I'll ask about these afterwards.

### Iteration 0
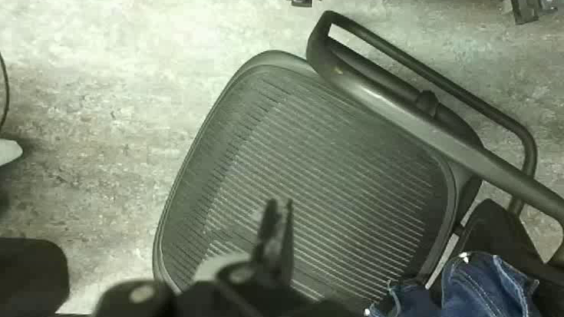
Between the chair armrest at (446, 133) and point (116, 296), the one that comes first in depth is point (116, 296).

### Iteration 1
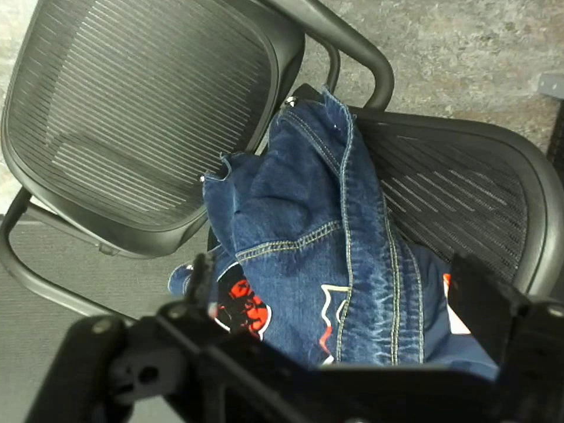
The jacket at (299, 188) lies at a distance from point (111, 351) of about thirty-seven centimetres.
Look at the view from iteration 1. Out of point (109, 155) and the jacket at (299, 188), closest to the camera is the jacket at (299, 188).
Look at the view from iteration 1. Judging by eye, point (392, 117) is forty-nine centimetres from the camera.

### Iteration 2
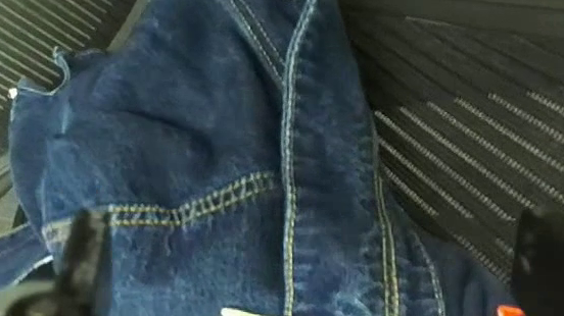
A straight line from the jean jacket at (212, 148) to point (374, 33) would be twelve centimetres long.
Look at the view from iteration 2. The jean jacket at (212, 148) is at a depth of thirty-five centimetres.

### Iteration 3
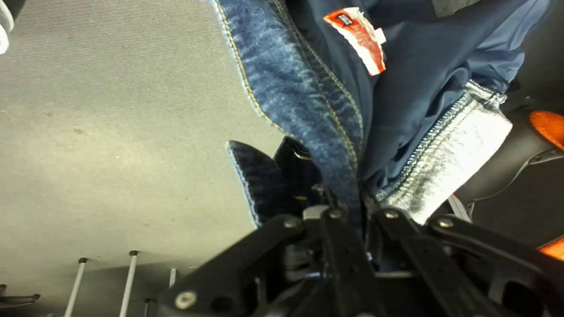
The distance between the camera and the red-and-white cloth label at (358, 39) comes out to nineteen centimetres.
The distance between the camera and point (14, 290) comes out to three hundred sixty-six centimetres.
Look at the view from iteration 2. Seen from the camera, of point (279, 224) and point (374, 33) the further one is point (374, 33).
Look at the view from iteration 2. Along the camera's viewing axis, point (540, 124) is thirty-five centimetres out.
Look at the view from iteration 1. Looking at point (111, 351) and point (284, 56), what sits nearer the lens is point (111, 351).
